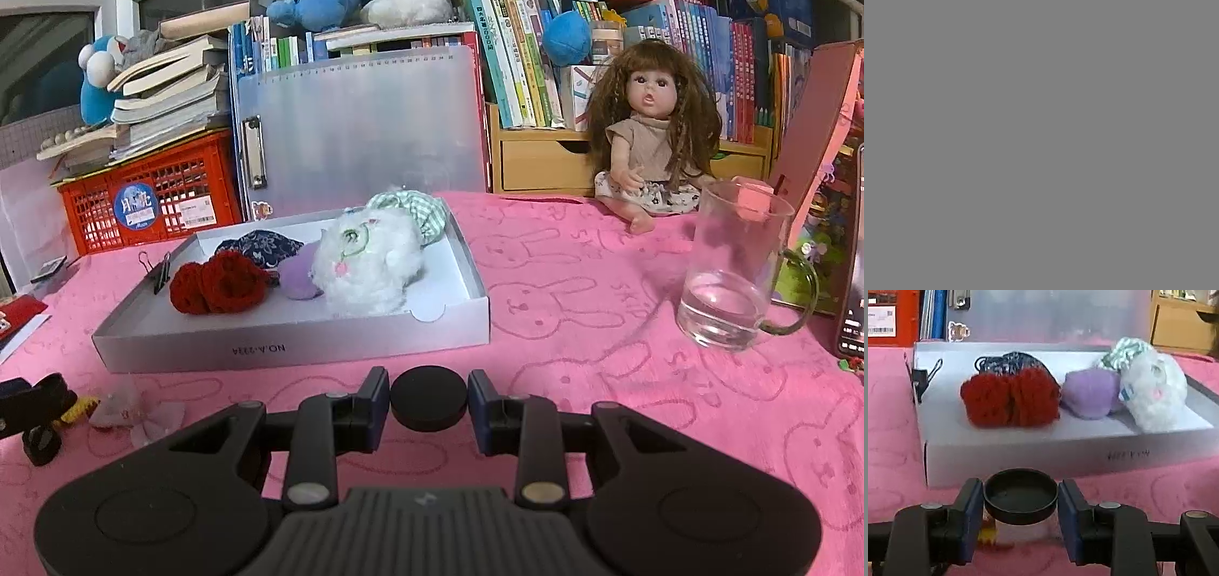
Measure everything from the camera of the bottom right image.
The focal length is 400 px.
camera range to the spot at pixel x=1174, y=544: 9.5 cm
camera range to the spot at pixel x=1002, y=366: 38.0 cm
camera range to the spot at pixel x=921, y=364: 43.3 cm
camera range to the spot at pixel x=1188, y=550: 8.8 cm
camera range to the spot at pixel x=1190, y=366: 59.8 cm
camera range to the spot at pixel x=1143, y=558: 7.8 cm
